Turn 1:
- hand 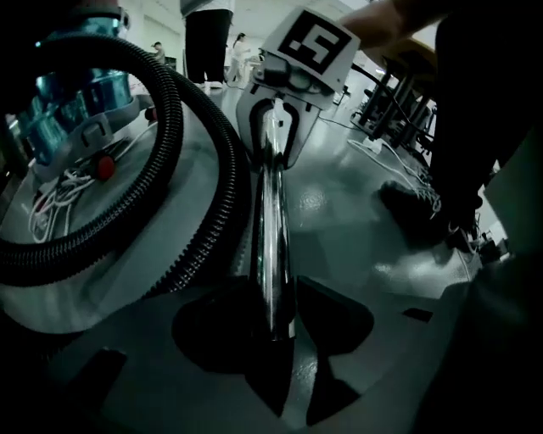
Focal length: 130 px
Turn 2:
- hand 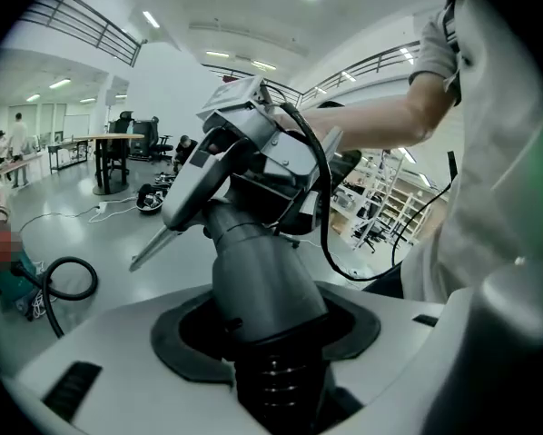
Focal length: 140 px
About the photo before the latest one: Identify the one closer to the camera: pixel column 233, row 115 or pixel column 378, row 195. pixel column 378, row 195
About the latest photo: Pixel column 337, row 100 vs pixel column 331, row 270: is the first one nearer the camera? no
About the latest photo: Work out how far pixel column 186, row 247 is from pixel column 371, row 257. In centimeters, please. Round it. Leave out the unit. 320
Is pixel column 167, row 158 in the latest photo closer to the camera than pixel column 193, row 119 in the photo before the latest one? no
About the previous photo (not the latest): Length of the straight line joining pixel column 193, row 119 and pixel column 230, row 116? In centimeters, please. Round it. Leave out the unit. 14
